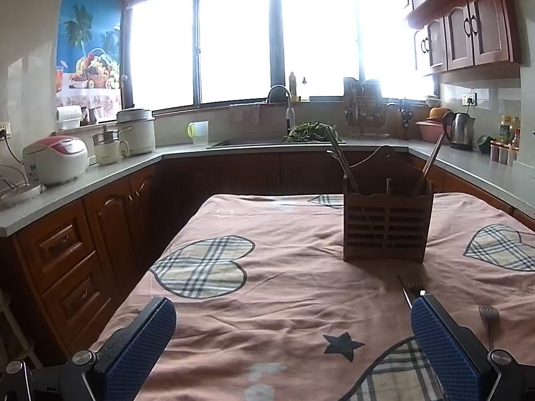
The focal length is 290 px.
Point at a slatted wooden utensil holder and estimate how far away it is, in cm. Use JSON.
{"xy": [385, 225], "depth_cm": 44.2}
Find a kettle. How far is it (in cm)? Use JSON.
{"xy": [460, 137], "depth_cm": 144.1}
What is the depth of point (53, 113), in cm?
116.6
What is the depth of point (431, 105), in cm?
193.3
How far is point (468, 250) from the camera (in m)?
0.469
